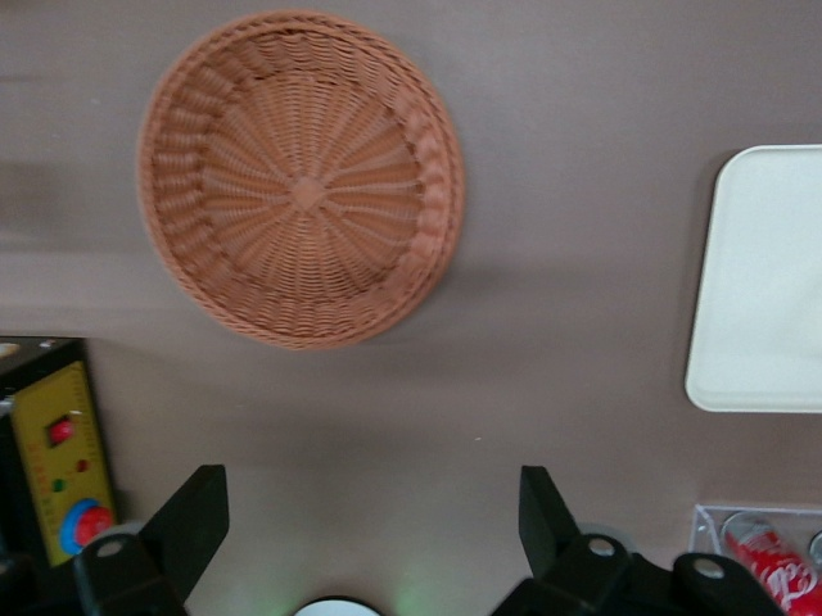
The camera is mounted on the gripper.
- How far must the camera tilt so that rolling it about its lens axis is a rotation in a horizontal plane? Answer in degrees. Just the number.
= 17
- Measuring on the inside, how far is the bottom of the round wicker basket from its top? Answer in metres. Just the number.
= 0.048
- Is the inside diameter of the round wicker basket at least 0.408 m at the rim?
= No
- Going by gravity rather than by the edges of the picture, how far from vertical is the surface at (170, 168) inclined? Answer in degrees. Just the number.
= 32
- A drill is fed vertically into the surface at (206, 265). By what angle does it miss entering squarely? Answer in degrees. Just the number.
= 59
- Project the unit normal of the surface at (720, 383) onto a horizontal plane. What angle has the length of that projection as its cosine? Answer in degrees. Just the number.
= 89
